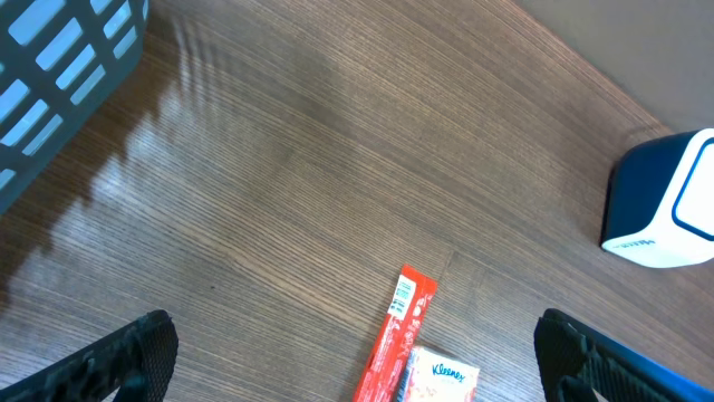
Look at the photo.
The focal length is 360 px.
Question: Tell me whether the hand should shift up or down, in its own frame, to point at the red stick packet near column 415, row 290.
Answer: Down

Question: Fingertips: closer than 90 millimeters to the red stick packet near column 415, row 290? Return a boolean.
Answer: False

